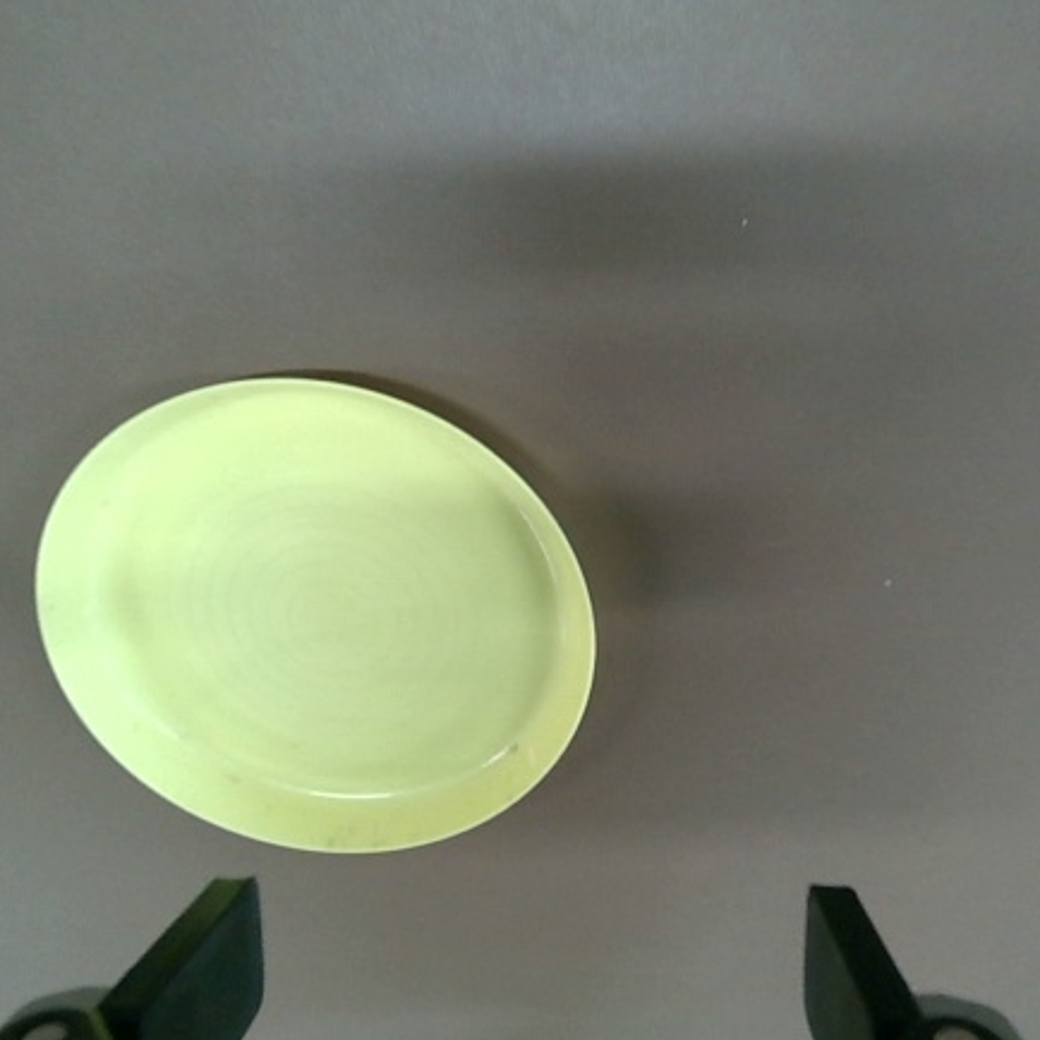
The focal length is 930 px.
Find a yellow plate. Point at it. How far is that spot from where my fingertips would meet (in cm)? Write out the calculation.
Where the fingertips would meet: at (541, 904), depth ≈ 16.4 cm
Yellow plate: at (317, 612), depth ≈ 32.5 cm
Ahead = object depth − fingertip depth = 32.5 − 16.4 = 16.1 cm
Right of the fingertips ≈ -8.9 cm
Down from the fingertips ≈ -4.4 cm
Distance = √(ahead² + right² + down²) = √(16.1² + (-8.9)² + (-4.4)²) = 18.9 cm
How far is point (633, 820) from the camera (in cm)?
37.1
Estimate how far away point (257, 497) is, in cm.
30.4
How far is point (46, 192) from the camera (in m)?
0.264
